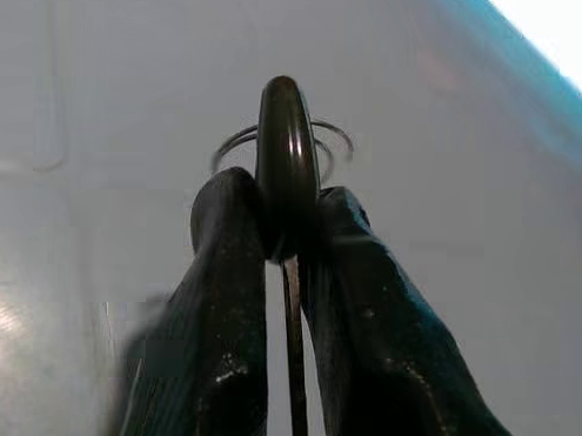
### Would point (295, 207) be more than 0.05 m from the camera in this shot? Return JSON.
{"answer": true}

